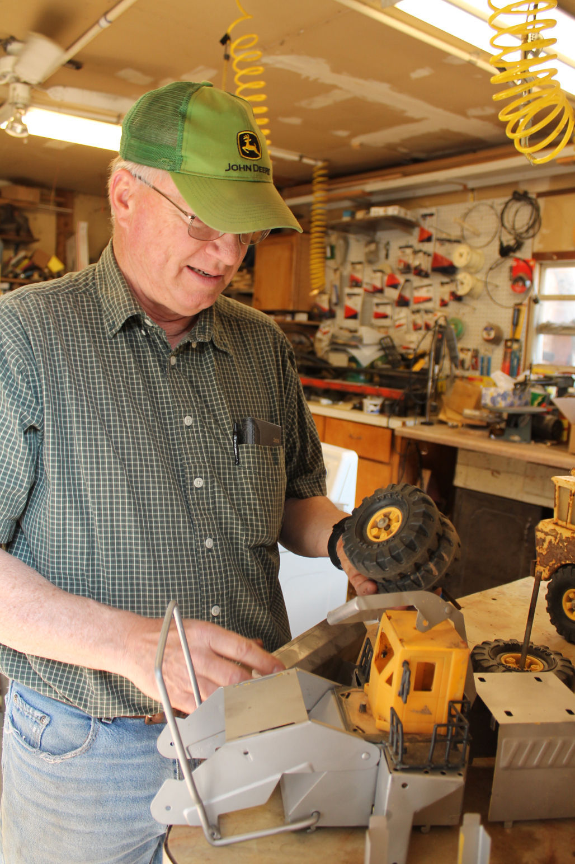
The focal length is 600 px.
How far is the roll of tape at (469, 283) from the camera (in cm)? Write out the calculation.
Edges: (455, 285), (483, 285)
Real span ≈ 21.5 cm
Apparent span = 483 - 455 = 28 px
Depth = focal length * real span / apparent span = 600 * 21.5 / 28 = 460.7 cm
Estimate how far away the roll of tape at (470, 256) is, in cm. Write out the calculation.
Edges: (452, 254), (484, 262)
Real span ≈ 25.1 cm
Apparent span = sqrt((484 - 452)^2 + (262 - 254)^2) = 33 px
Depth = focal length * real span / apparent span = 600 * 25.1 / 33 = 456.4 cm
